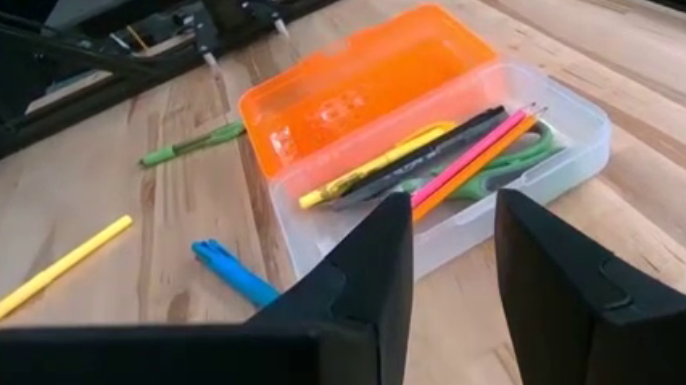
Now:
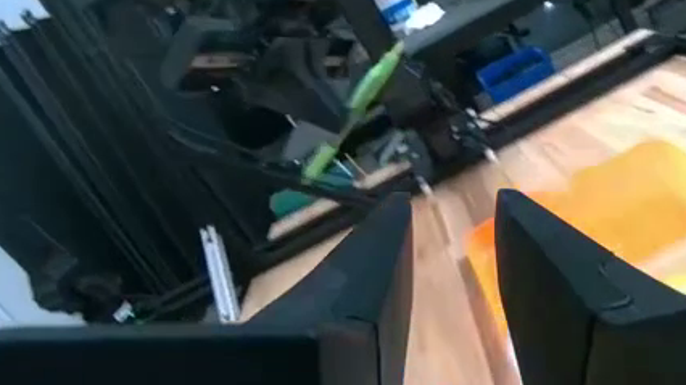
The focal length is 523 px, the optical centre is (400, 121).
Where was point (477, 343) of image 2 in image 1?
[245, 196]
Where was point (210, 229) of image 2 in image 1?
out of view
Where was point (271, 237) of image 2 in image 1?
[28, 113]
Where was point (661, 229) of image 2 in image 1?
[424, 86]
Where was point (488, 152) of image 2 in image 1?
[279, 23]
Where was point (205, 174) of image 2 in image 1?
out of view
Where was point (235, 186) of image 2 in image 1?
out of view
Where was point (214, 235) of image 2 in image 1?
out of view
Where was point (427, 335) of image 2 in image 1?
[196, 195]
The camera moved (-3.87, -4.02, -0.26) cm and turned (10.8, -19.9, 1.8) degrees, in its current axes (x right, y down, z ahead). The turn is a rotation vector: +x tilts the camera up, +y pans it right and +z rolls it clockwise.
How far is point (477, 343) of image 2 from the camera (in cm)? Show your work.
Match in image 1: (245, 196)
Lens distortion: small
Corrected for the turn = (245, 196) rotated by (-10.8, 19.9, -1.8) degrees = (433, 298)
Shift in y = 298 - 343 = -45 px
Pixels from centre = 298 - 121 = 177 px
Depth = (focal length * move down - pixels from centre * move ahead) / shift = (523 * (-4.02) - 177 * (-0.26)) / (-45) = (-2102.46 - (-46.02)) / (-45) = -2056.44 / (-45) = 45.7 cm
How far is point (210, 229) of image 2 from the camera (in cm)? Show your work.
Match in image 1: out of view, so can't triangulate
Estimated depth ~ 78.2 cm
